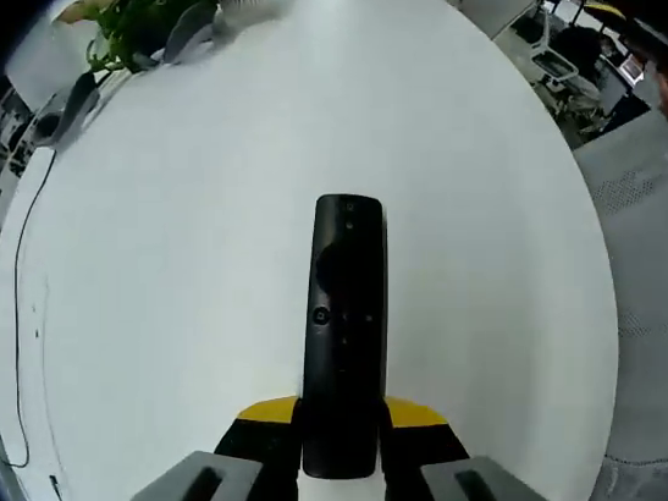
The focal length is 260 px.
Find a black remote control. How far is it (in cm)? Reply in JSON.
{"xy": [344, 370], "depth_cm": 10.8}
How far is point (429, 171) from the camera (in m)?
0.163
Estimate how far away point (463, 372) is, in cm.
12.7
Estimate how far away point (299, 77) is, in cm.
19.5
